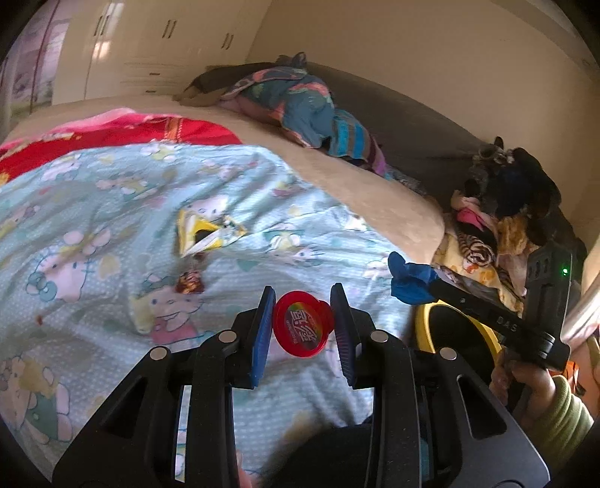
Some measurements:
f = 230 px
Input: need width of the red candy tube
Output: 3.0 cm
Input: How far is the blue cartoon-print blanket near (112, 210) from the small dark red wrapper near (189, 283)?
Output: 17.2 cm
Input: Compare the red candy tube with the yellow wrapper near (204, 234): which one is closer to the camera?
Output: the red candy tube
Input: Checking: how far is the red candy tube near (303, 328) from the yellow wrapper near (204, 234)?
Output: 24.6 cm
